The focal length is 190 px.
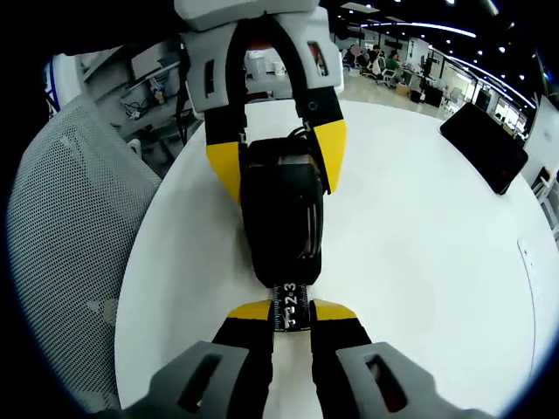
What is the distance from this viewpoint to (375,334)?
10.4 centimetres

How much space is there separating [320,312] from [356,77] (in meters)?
5.553

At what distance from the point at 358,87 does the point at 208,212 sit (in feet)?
13.605

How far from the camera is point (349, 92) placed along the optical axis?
8.730ft

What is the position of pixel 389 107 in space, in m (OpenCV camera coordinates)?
(0.283, -0.292, 0.385)

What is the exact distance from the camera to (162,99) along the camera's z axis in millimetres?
820

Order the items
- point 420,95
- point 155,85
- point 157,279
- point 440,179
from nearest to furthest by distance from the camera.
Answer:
point 157,279 → point 440,179 → point 155,85 → point 420,95

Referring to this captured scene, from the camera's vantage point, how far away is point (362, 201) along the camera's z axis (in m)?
0.183

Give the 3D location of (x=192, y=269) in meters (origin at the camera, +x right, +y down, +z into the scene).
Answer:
(-0.082, 0.048, 0.143)

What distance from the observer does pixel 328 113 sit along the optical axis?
0.099 metres

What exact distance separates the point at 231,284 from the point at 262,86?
88.0 cm

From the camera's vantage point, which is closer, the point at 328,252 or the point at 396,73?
the point at 328,252

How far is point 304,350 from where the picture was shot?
10.3cm

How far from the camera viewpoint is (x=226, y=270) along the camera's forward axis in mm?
143

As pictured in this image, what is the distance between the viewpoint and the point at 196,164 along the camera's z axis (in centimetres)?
23.9

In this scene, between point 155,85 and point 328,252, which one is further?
point 155,85

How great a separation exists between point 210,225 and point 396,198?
20.2cm
